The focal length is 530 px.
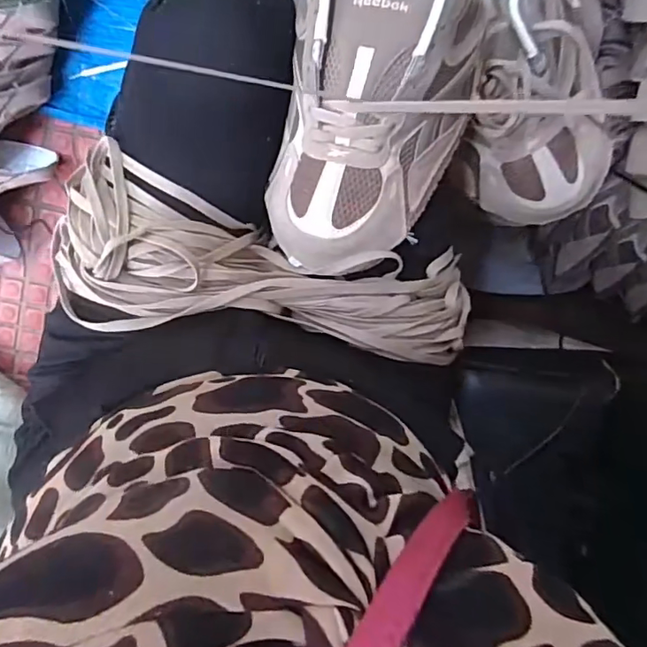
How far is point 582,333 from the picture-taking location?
0.782 meters

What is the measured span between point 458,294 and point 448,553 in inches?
10.59

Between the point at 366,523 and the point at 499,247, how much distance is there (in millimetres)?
724

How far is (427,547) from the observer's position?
19.3 cm

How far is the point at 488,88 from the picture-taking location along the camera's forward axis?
40.6cm

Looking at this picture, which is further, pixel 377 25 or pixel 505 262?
pixel 505 262

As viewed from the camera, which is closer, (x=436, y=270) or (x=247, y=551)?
(x=247, y=551)

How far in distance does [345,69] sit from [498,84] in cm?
14.3

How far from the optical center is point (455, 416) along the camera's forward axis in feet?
1.789

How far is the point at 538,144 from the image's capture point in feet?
1.457

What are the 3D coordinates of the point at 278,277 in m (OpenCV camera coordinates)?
(-0.035, -0.035, 0.376)

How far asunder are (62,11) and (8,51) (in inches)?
4.09

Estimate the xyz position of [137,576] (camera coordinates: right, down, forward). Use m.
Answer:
(-0.052, 0.069, 0.148)

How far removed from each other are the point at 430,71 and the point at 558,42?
0.470 ft

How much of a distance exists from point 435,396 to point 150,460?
0.808ft

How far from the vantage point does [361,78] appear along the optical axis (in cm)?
33.2

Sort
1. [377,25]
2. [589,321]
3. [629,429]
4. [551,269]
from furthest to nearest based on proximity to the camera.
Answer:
[589,321], [551,269], [629,429], [377,25]

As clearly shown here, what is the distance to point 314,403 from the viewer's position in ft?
0.949

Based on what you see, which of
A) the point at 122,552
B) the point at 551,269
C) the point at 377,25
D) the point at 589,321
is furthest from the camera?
the point at 589,321

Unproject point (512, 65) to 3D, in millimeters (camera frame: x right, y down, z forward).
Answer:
(139, -196, 402)

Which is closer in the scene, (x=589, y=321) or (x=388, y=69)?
(x=388, y=69)

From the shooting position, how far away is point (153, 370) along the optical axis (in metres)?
0.346

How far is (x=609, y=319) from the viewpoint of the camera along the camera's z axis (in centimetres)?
75.0
